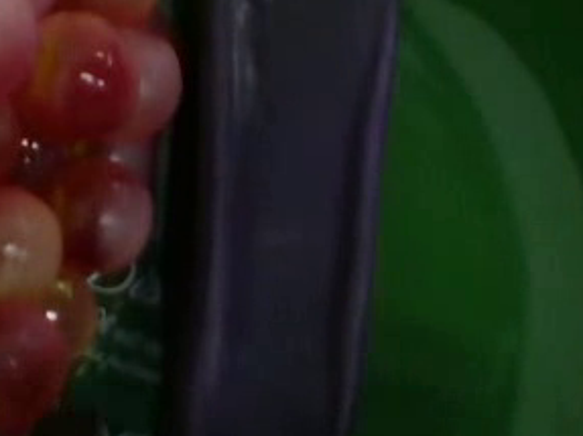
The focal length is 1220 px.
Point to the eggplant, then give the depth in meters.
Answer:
[281,209], 0.213 meters

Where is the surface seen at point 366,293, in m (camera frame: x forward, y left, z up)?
(0.213, -0.013, -0.013)

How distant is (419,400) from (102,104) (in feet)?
0.296

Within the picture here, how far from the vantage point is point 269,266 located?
0.690 feet

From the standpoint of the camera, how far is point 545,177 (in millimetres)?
253

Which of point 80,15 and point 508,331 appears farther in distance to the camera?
point 508,331

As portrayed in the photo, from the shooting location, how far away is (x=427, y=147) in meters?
0.254

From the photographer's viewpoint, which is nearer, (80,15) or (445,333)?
(80,15)

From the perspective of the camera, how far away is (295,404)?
206 mm

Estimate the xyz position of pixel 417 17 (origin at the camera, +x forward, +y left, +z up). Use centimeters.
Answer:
(25.9, -2.5, 4.1)

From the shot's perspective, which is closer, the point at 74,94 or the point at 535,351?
the point at 74,94

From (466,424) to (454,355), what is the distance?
0.014 m

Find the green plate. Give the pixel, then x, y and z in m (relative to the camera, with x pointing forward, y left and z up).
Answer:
[579, 309], at (0.246, -0.056, -0.018)

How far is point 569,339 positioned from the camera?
0.804ft

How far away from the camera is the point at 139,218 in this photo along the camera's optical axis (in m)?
0.212

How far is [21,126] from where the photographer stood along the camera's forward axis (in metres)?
0.197

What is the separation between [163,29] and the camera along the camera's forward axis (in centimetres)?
22.8

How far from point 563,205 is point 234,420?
0.087 m

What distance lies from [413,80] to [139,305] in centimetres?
7.3
